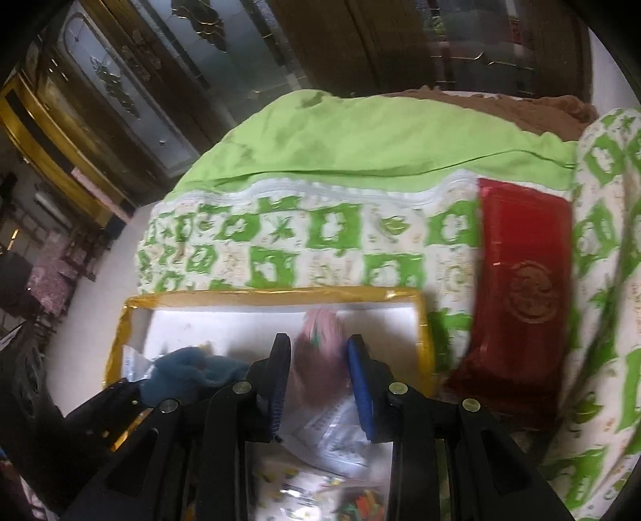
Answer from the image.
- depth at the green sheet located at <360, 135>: 20.6 centimeters
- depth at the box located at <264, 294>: 15.7 centimeters
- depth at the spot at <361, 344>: 11.0 centimeters
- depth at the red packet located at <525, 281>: 10.5 centimeters
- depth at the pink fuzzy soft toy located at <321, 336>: 11.9 centimeters
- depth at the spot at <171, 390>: 12.8 centimeters
